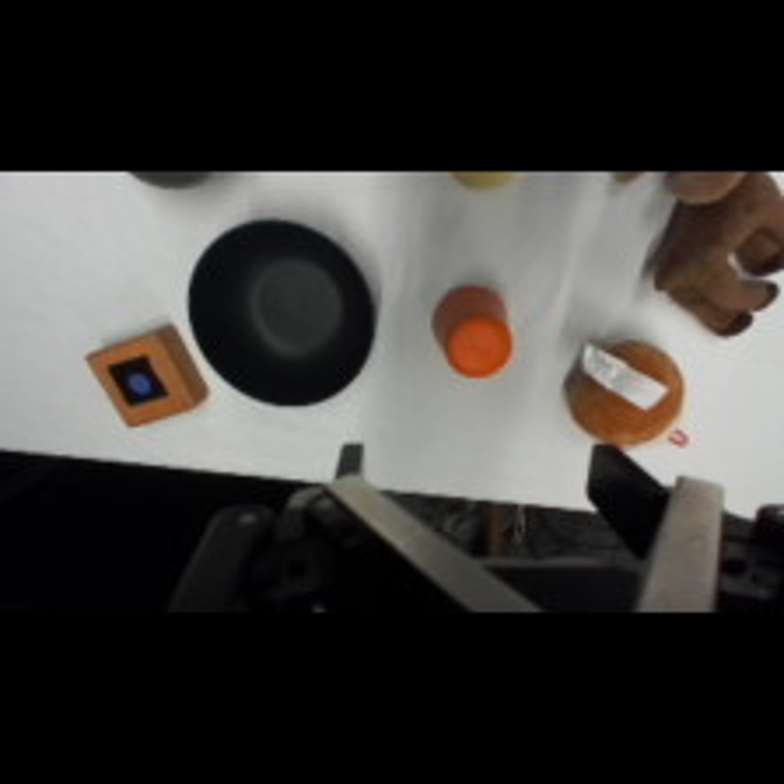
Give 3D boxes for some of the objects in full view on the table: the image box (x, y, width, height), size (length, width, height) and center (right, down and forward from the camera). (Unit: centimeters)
1. orange cup: [434, 287, 80, 91], [6.6, 6.4, 8.3], [7.4, -6.2, 40.6] cm
2. black bowl: [189, 220, 185, 186], [17.0, 16.8, 5.4], [-10.3, -7.8, 42.7] cm
3. orange wooden block: [88, 326, 122, 101], [9.5, 8.8, 3.8], [-26.1, -1.8, 47.1] cm

